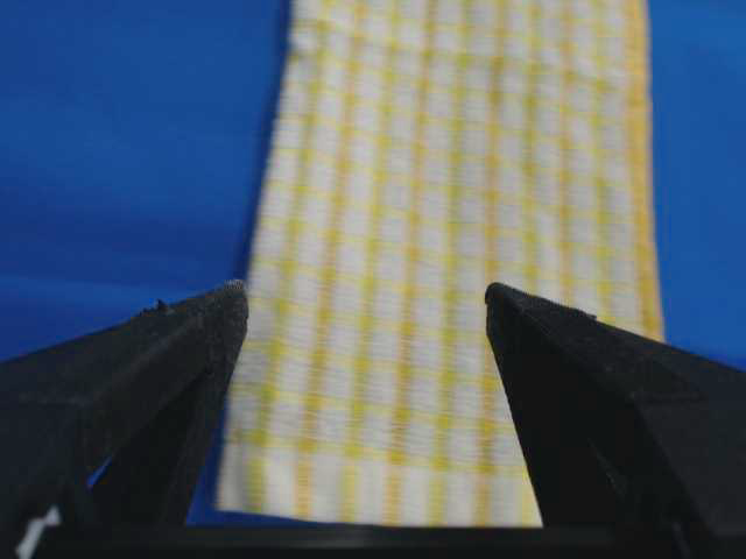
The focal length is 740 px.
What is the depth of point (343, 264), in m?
0.239
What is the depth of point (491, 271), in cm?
24.6
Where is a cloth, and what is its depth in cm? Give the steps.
Position in the image: (459, 142)
Edges: (252, 262), (654, 262)
Size in the image = 654 − 252 = 402 px
Physical size ≈ 13.7 cm
Distance = focal length × physical size / size in the image = 740 × 13.7 / 402 = 25.2 cm
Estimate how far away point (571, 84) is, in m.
0.276
